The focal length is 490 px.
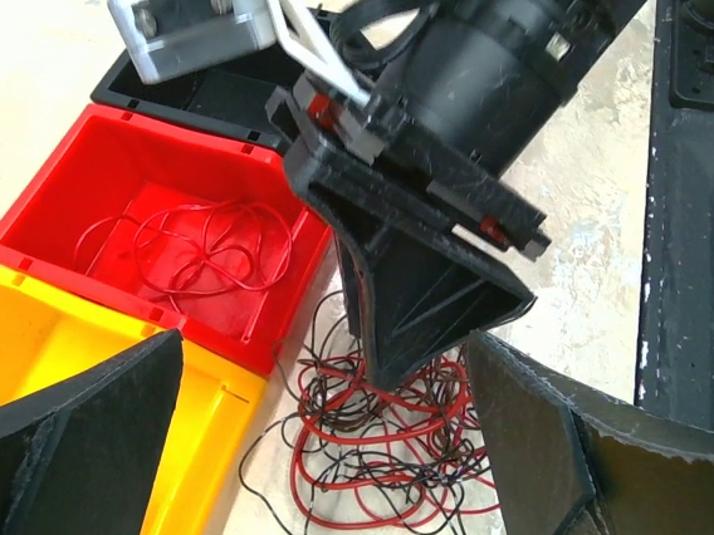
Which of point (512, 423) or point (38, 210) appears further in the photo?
point (38, 210)

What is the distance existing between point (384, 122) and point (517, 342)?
0.746 feet

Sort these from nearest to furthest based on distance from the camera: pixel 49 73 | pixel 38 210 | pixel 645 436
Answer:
pixel 645 436, pixel 38 210, pixel 49 73

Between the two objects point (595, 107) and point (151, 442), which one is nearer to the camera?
point (151, 442)

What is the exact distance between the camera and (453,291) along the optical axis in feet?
0.600

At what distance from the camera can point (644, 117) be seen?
1.249 ft

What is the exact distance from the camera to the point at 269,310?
0.293 metres

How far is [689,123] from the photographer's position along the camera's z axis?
1.218 feet

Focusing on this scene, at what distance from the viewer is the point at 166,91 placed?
37.9cm

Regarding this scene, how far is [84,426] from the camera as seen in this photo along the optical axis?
92mm

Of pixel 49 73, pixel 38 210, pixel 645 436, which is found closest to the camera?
pixel 645 436

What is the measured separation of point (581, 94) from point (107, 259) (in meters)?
0.390

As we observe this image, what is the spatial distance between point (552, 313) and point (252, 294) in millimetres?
203

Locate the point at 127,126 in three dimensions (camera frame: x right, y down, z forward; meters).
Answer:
(-0.149, -0.092, 0.314)

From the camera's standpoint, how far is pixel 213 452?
10.55 inches

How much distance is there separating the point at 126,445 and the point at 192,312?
23.8 cm

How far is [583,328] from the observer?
319 mm

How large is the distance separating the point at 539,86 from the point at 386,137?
0.057m

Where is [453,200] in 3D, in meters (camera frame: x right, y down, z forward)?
(0.031, -0.021, 0.157)

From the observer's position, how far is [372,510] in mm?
284

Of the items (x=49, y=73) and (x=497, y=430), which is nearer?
(x=497, y=430)

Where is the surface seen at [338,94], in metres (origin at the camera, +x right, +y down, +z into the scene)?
(-0.005, -0.050, 0.140)

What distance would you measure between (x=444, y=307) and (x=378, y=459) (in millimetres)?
148
